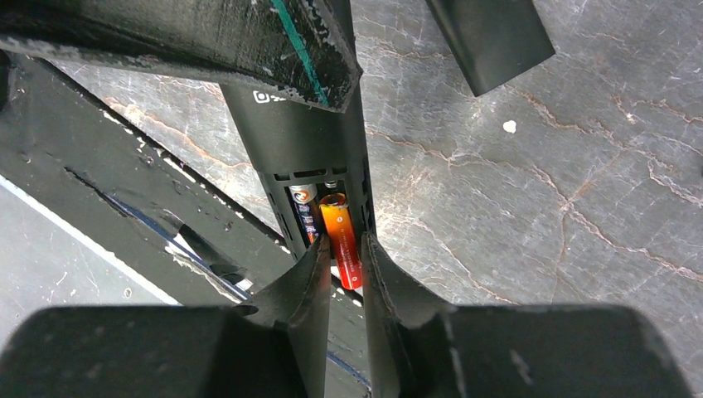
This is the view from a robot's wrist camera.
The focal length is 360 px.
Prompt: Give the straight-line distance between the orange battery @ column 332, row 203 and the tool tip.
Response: About 2.5cm.

